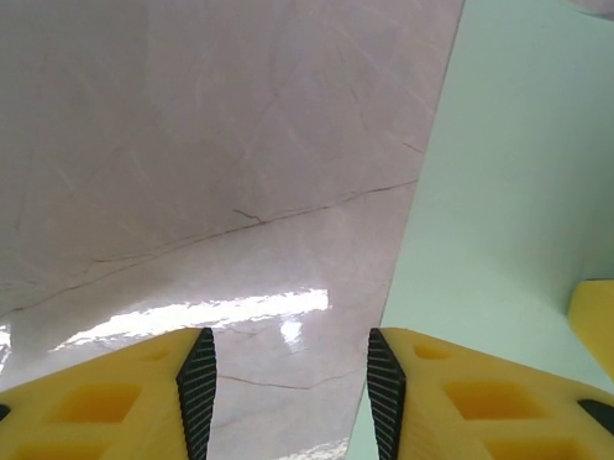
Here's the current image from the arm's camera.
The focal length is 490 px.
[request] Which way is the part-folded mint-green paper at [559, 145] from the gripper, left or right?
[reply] Right.
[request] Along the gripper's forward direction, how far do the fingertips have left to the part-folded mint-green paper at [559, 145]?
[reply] 0.07 m.
